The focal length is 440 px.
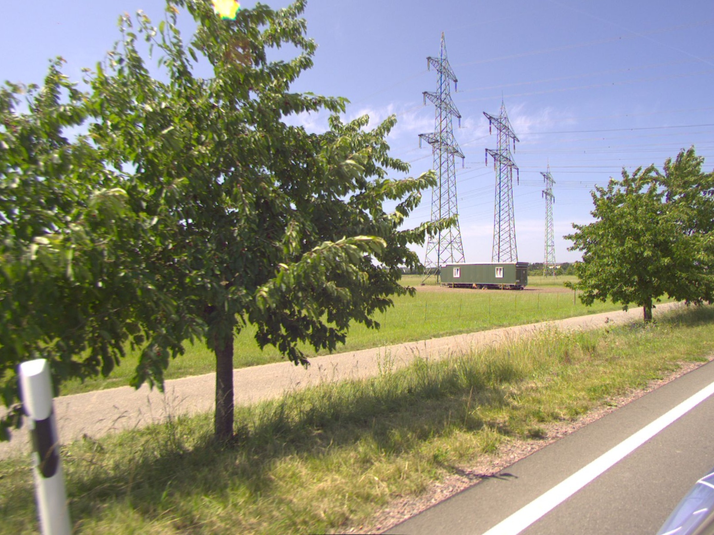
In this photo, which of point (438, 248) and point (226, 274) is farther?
point (438, 248)

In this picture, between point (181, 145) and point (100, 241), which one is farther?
point (181, 145)

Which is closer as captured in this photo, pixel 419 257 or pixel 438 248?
pixel 419 257

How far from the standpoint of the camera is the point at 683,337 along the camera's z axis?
1016cm

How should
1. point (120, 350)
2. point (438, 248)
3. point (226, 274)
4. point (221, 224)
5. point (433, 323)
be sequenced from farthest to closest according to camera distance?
point (438, 248) > point (433, 323) > point (120, 350) > point (221, 224) > point (226, 274)

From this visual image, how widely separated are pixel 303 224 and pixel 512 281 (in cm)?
5539

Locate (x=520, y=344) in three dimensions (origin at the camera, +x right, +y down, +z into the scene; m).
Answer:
(4.26, 1.93, 11.61)

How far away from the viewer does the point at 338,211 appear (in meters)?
5.26

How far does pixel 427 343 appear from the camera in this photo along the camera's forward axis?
1542cm

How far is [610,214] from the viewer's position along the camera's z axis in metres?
13.6

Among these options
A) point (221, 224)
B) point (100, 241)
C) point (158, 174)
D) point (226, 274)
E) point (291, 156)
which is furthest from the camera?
point (291, 156)

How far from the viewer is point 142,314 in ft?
12.9

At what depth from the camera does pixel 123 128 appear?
4.02 metres

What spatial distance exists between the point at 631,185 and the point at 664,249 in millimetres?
2253

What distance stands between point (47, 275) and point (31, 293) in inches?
37.2

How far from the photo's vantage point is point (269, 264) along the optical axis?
4.22 metres

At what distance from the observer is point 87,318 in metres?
3.69

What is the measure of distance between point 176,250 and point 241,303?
114cm

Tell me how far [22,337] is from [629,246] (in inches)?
563

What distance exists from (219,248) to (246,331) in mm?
13293

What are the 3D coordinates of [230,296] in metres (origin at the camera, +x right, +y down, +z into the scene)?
(-1.07, 0.23, 3.73)

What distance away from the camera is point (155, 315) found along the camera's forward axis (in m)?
3.77

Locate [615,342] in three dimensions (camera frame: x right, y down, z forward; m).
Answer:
(5.46, 1.52, 9.40)
